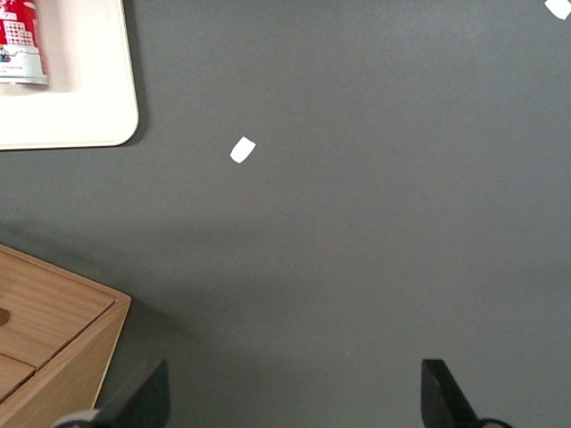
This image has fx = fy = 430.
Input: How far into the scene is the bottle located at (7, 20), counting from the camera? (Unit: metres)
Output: 0.458 m
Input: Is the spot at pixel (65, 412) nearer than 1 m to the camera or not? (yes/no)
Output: yes
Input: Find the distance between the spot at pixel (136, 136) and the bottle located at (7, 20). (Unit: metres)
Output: 0.163 m
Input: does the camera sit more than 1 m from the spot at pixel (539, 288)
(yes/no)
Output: no
